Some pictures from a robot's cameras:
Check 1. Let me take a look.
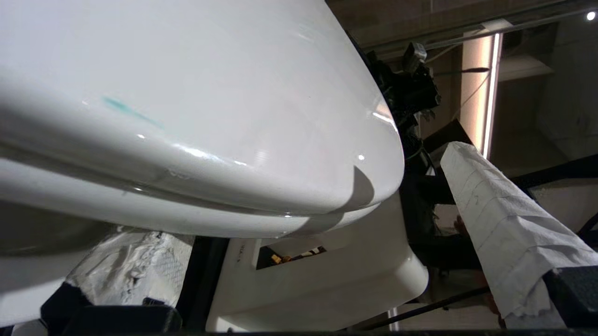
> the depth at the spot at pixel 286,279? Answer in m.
0.345 meters
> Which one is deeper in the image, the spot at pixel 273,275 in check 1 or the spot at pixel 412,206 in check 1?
the spot at pixel 273,275 in check 1
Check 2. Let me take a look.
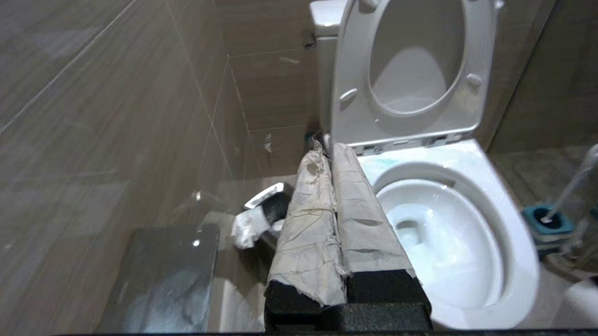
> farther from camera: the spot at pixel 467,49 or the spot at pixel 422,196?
the spot at pixel 422,196
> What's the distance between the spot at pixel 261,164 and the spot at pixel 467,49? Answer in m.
0.912 meters
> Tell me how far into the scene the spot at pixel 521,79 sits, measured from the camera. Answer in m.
1.044 meters
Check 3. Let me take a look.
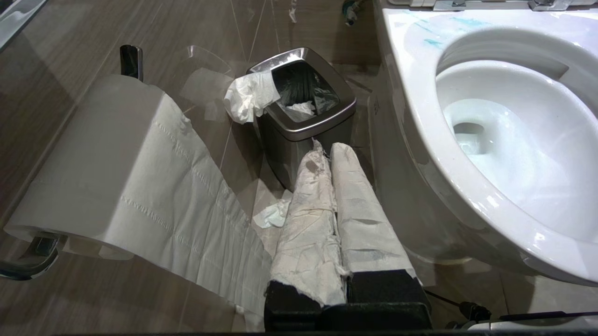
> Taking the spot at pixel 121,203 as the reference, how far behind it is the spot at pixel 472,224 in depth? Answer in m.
0.212 meters
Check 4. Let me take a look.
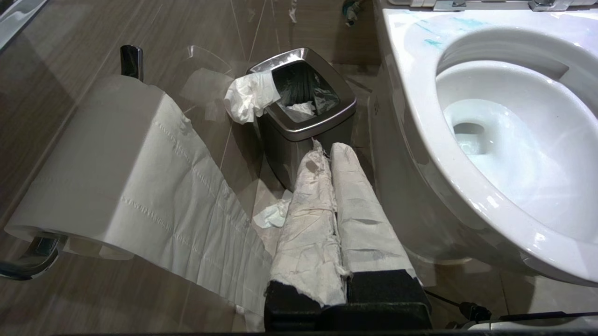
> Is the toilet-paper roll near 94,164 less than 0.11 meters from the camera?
no
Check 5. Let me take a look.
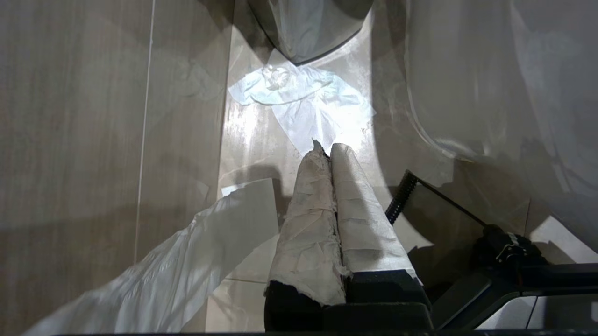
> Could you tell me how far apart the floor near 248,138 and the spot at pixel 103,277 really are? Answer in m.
0.368 meters
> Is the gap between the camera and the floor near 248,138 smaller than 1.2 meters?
yes
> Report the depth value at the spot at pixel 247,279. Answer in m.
0.641 meters
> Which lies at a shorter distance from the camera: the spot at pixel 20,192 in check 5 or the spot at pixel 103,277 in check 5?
the spot at pixel 20,192 in check 5
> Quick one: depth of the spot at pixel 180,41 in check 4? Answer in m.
0.404 meters
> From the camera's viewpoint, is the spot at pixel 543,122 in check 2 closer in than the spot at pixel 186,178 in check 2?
no
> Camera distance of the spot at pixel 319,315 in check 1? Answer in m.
0.333 meters
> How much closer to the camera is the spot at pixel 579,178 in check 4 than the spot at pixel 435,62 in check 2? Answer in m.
0.228 meters
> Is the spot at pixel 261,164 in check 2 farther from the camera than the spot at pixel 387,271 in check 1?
yes
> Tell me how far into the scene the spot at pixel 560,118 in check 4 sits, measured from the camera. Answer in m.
0.544 meters
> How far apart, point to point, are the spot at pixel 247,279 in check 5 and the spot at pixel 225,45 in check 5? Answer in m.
0.469 meters
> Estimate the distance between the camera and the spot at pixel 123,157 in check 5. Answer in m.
0.301 meters
